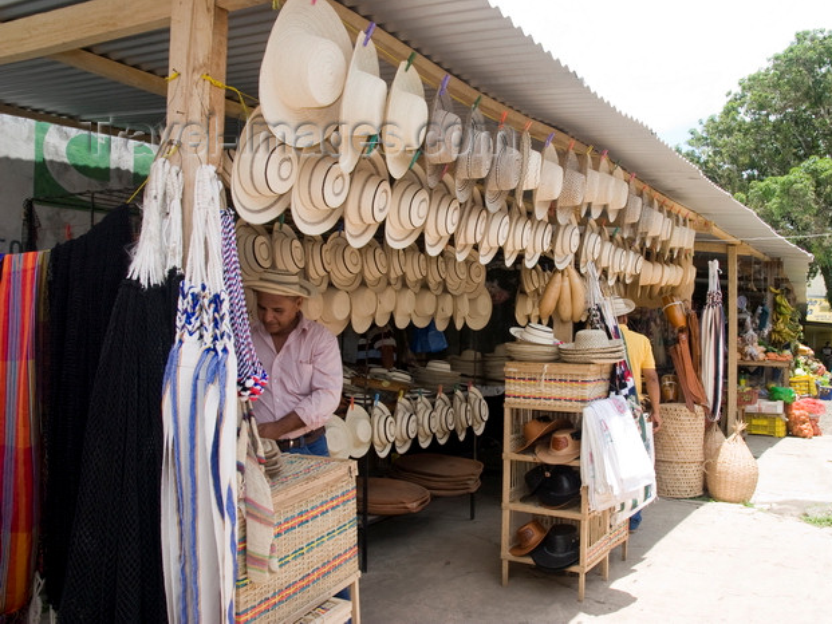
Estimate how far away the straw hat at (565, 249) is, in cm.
431.6
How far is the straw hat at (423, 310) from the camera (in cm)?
442.6
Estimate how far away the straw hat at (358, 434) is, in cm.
395.7
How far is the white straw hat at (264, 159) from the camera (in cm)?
225.4
